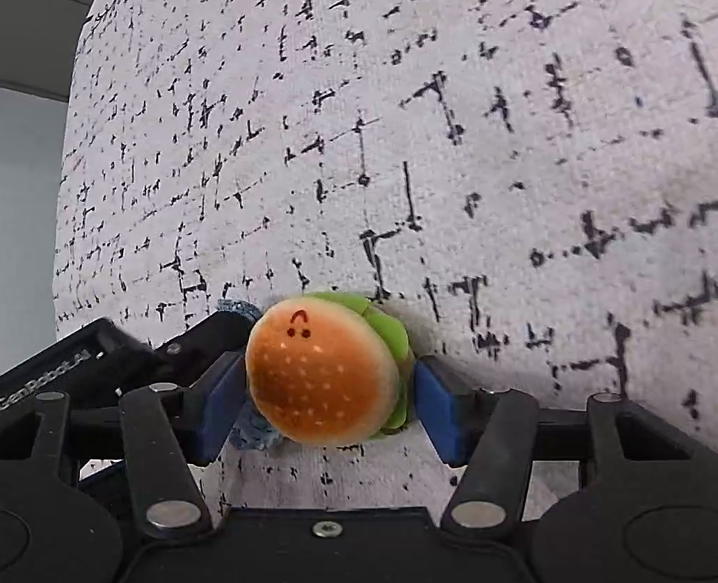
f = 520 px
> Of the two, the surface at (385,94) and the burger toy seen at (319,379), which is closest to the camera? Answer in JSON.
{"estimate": "burger toy seen at (319,379)"}
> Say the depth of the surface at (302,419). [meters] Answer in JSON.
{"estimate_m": 0.151}
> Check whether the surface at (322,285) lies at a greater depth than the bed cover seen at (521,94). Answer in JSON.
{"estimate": true}
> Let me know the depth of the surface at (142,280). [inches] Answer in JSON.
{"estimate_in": 12.1}
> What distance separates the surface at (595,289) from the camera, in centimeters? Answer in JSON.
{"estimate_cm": 11.9}
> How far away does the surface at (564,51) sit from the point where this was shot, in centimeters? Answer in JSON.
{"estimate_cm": 12.4}
